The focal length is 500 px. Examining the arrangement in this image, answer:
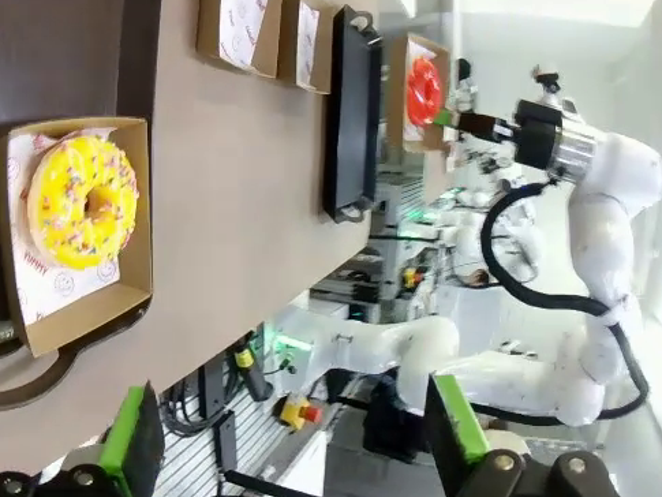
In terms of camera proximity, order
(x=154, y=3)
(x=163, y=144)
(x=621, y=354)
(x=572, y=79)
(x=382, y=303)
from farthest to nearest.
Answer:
1. (x=572, y=79)
2. (x=382, y=303)
3. (x=621, y=354)
4. (x=163, y=144)
5. (x=154, y=3)

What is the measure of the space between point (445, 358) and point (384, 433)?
2.309 meters

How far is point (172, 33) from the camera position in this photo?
1.353 feet

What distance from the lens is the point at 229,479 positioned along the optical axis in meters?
0.764

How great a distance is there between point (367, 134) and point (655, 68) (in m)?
3.410

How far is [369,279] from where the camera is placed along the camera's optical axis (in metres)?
2.578

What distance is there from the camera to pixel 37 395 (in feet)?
0.907

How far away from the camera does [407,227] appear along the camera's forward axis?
9.037 ft

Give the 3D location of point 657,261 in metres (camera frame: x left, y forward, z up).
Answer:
(-2.393, 3.079, -0.117)

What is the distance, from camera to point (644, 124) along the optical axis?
133.93 inches

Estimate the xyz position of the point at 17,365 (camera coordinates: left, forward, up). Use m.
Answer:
(0.217, 0.290, -0.084)

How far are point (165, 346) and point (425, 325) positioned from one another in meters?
0.703

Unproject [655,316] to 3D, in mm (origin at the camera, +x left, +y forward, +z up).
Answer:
(-2333, 2998, -502)

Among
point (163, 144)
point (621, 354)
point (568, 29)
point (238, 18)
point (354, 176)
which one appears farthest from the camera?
point (568, 29)

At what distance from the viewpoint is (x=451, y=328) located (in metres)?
1.066

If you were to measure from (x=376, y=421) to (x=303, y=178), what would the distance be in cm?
265.5

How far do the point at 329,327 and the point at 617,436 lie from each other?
3.390 m

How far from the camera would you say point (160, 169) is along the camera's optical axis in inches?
16.99

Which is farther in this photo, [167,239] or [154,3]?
[167,239]

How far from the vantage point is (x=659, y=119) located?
3095 millimetres

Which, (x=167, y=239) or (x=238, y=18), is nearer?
(x=167, y=239)

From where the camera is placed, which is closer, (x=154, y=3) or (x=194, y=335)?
(x=154, y=3)

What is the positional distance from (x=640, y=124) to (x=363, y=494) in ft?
12.014
